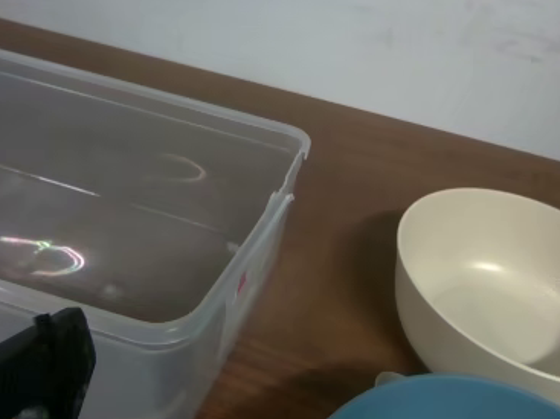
Is the container at pixel (x=58, y=188) still farther away than 400 millimetres along the line the tool tip is pointing?
no

The container at pixel (x=58, y=188) - right of the hand or not?
no

